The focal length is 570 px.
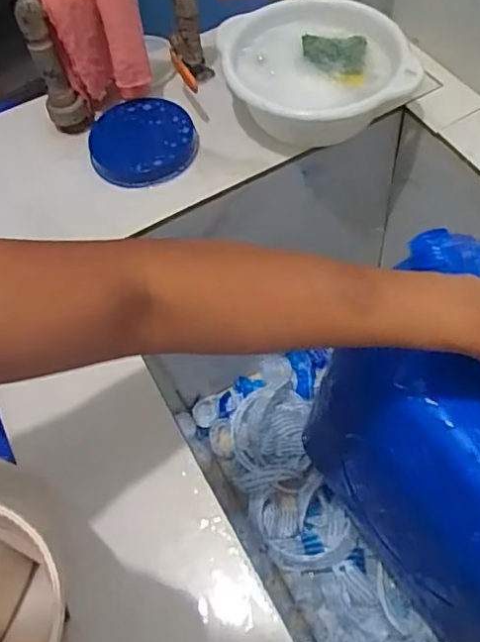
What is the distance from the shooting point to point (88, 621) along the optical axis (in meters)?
0.440

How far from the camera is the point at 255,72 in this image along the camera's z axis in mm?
613

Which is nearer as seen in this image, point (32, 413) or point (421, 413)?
point (421, 413)

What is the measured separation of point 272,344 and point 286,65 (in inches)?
15.81

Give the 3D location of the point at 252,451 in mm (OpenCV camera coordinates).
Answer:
(20, 185, 853)

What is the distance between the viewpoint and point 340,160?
2.630 ft

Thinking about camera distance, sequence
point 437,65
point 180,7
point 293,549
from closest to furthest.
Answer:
point 180,7, point 437,65, point 293,549

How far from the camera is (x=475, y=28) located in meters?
0.672

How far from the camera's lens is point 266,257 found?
1.151 ft

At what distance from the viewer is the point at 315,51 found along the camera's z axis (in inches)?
24.66

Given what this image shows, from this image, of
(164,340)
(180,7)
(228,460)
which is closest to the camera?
(164,340)

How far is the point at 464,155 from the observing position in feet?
2.022

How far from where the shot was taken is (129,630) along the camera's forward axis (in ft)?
1.428

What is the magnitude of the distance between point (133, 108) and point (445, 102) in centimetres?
37.5

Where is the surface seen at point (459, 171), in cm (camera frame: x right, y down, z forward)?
(25.7, -17.4, 64.0)

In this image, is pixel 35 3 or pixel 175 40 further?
pixel 175 40

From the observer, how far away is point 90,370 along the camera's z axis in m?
0.510

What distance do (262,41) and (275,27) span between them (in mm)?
23

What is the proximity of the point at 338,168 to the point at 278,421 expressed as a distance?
389mm

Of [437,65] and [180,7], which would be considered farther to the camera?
[437,65]

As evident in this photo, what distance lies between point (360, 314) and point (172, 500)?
0.227 m

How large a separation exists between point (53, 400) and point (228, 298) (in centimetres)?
24.6

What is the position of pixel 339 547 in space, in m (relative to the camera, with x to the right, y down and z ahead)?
(0.130, 0.288, 0.772)
